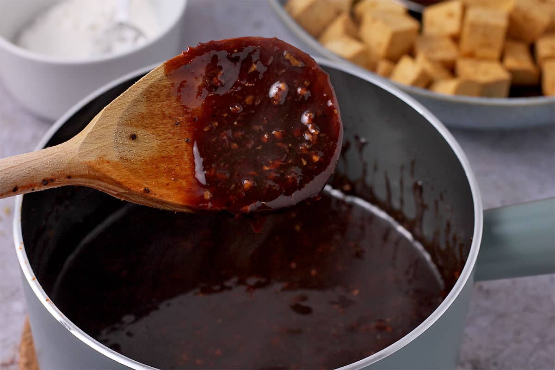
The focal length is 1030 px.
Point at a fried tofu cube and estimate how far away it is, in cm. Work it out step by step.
Pixel: (388, 33)
Edge pixels: (359, 28), (416, 38)
Size in the image = sqrt((416 - 359)^2 + (38 - 28)^2) = 58 px
Physical size: about 2.5 cm
Depth = focal length * physical size / size in the image = 1030 * 2.5 / 58 = 44.4 cm
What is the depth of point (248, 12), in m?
0.496
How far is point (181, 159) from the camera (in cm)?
31.5
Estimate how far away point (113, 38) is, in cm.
43.9
